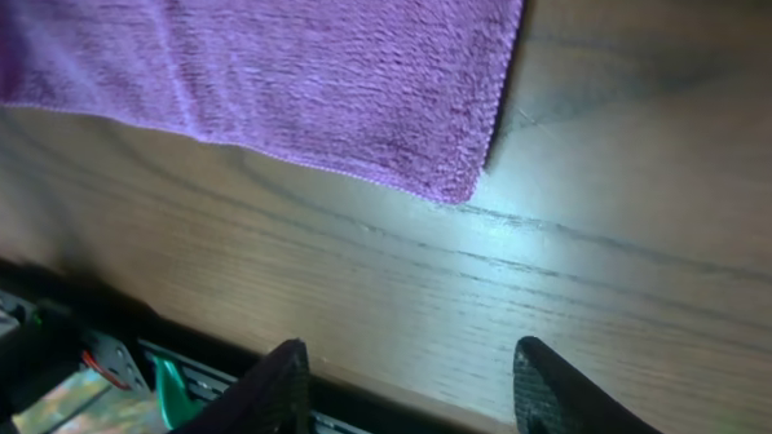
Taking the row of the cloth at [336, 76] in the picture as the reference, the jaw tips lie below it.
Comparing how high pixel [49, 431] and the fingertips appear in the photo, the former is lower.
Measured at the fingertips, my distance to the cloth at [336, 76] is 11.1 cm.
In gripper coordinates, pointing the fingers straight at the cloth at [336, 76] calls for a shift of 2.7 cm left and 5.3 cm up.
